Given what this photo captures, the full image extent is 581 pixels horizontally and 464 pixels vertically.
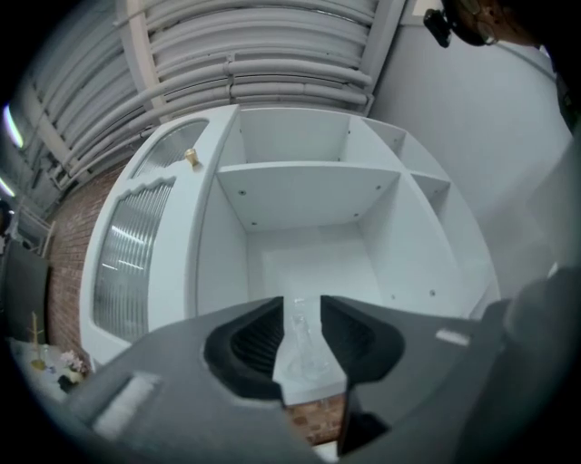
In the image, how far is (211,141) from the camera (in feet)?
0.737

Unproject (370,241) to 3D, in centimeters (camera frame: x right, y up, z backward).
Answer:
(24.1, -4.3, -40.9)

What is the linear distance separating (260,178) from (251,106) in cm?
99.5

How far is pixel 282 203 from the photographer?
0.326 meters

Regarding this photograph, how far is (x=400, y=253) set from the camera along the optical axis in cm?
29.2

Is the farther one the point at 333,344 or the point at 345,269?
the point at 345,269

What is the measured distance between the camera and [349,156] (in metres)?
0.471

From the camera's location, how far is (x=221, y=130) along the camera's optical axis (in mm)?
246

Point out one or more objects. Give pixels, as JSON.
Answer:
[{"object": "cup", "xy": [302, 349]}]

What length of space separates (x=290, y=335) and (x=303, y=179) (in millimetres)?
391

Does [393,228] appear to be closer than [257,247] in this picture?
Yes

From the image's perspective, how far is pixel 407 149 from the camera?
1.525 ft

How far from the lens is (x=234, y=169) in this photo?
21.8 cm

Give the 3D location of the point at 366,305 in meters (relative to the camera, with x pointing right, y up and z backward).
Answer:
(0.045, -0.050, -0.075)

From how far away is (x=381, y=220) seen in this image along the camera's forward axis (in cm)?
35.4

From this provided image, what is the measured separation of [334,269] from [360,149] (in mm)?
404

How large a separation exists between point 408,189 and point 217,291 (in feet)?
1.374

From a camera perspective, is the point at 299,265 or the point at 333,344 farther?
the point at 299,265
